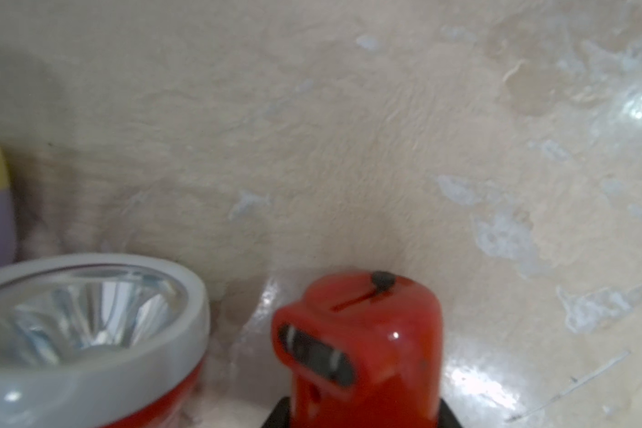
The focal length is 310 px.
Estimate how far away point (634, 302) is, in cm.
9.0
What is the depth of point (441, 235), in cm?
8.8
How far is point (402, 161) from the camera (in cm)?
8.4
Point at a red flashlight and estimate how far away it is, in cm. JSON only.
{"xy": [381, 400], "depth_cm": 6.8}
